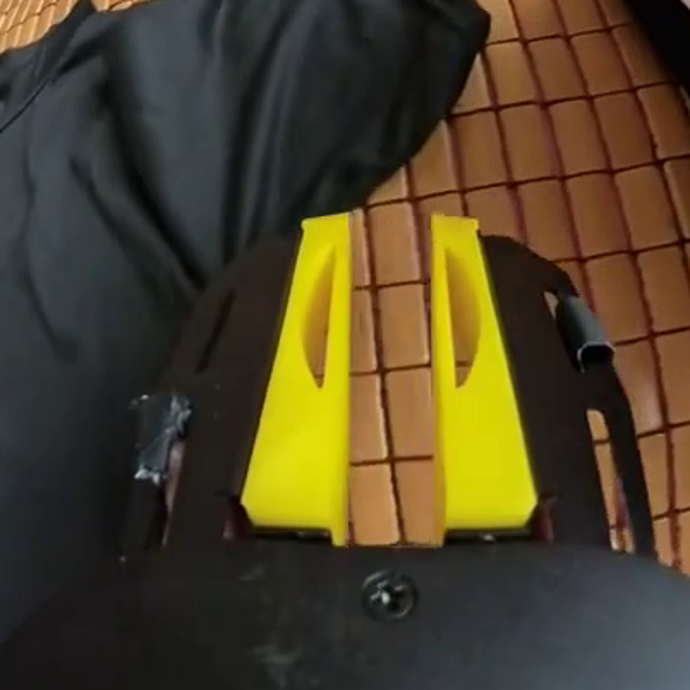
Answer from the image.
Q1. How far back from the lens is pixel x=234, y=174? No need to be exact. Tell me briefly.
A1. Judging by eye, pixel x=234, y=174 is 24 cm from the camera.

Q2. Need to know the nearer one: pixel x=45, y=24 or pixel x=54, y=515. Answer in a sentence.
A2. Between pixel x=45, y=24 and pixel x=54, y=515, the one that comes first in depth is pixel x=54, y=515.

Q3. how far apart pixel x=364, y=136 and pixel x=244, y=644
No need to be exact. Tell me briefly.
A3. Going straight from pixel x=364, y=136 to pixel x=244, y=644 covers 22 cm.

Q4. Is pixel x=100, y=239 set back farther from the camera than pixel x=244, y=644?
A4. yes

